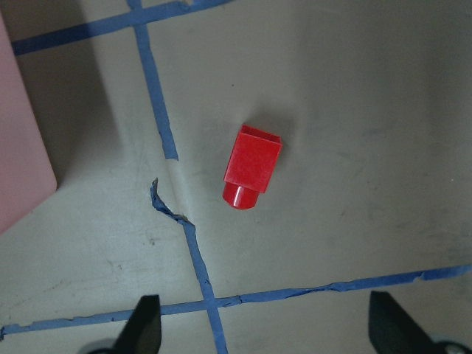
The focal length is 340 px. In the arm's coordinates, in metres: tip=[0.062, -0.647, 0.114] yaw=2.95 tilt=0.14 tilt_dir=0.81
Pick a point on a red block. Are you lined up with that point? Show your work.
Red block: at (256, 149)
Where the gripper would land: (263, 214)
Gap right in the picture ~ -0.004 m
Gap up in the picture ~ 0.058 m
Picture right, in the arm's axes = (cos(yaw), sin(yaw)) = (cos(2.95), sin(2.95)) = (-0.982, 0.190)
Picture up, in the arm's axes = (-sin(yaw), cos(yaw)) = (-0.190, -0.982)
Move = gap right * picture right + gap up * picture up = -0.004 * (-0.982, 0.190) + 0.058 * (-0.190, -0.982) = (-0.007, -0.058) m
Goal = tip + move = (0.062, -0.647) + (-0.007, -0.058) = (0.055, -0.705) m
Length of the move = sqrt((-0.007)**2 + (-0.058)**2) = 0.058 m
Lined up (within 0.02 m)? 0.058 >= 0.02, so no
